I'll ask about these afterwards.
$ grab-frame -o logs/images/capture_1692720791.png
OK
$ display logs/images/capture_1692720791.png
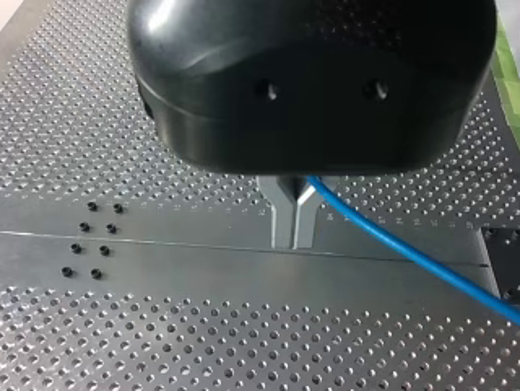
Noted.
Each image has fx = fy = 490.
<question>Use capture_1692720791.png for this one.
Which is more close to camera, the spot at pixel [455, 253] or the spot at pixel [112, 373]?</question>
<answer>spot at pixel [112, 373]</answer>
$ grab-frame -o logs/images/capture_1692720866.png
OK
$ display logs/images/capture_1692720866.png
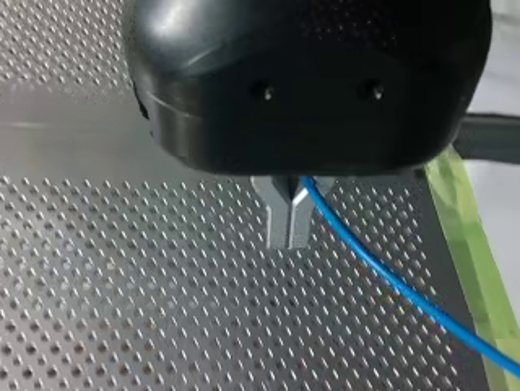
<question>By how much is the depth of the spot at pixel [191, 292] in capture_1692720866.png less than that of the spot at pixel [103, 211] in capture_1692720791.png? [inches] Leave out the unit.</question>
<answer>3.7</answer>
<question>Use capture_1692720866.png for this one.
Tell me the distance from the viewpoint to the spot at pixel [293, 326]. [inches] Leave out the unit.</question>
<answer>18.8</answer>
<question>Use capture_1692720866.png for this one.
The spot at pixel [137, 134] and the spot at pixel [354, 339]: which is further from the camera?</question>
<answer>spot at pixel [137, 134]</answer>
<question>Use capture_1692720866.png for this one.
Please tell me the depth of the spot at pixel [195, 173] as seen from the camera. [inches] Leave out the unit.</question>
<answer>21.6</answer>
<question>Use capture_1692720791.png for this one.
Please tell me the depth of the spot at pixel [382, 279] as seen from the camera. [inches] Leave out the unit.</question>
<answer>20.4</answer>
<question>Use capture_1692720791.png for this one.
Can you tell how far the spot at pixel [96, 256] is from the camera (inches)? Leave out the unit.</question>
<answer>20.8</answer>
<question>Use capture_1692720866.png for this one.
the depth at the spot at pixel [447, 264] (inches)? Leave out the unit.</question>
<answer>21.4</answer>
